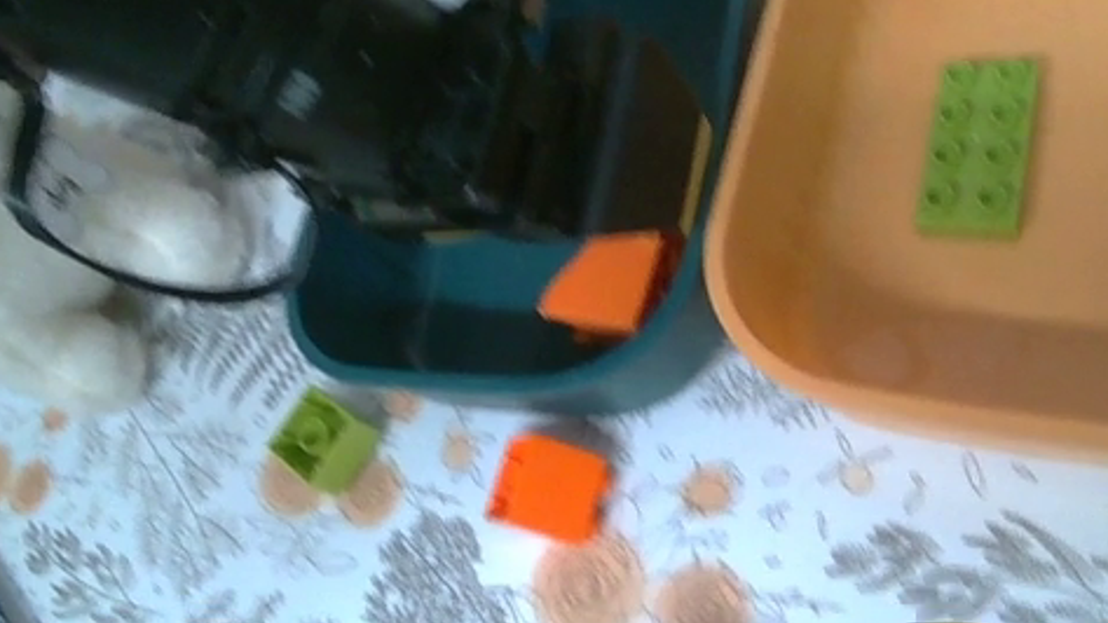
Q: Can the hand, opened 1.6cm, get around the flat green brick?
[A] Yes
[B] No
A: B
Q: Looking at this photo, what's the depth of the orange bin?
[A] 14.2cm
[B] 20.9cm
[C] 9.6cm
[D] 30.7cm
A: D
